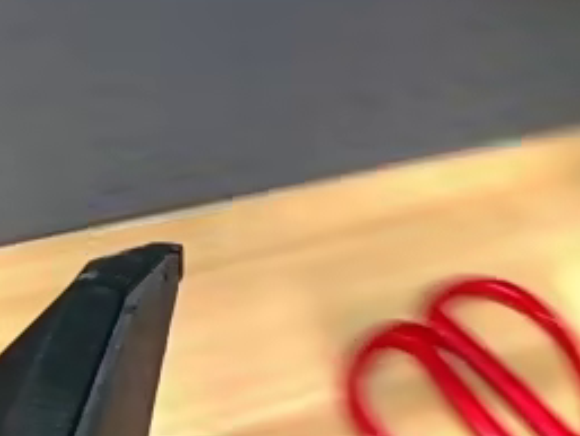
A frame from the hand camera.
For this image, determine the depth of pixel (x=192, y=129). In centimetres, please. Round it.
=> 32
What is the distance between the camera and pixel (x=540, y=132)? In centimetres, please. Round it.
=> 38
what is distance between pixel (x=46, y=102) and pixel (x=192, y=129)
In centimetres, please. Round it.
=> 5
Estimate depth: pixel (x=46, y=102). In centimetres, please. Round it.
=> 29
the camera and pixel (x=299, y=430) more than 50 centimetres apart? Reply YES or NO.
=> NO
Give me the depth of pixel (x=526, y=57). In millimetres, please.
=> 349
